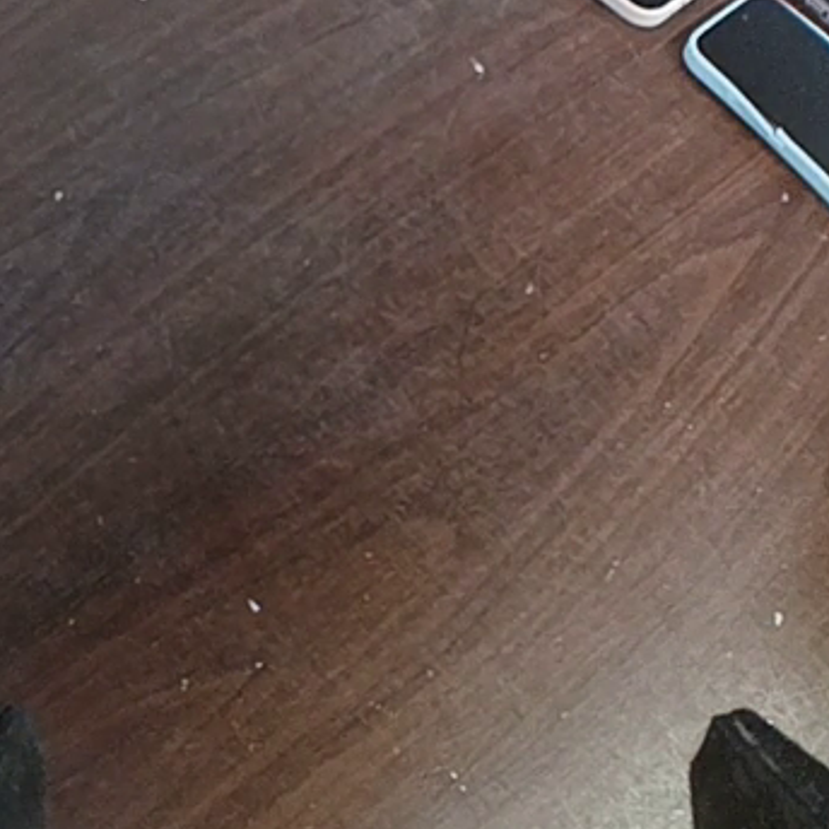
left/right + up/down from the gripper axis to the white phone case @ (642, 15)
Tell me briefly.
Move 0.13 m right and 0.09 m up.

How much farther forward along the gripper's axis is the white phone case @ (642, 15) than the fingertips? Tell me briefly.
About 0.33 m, forward only.

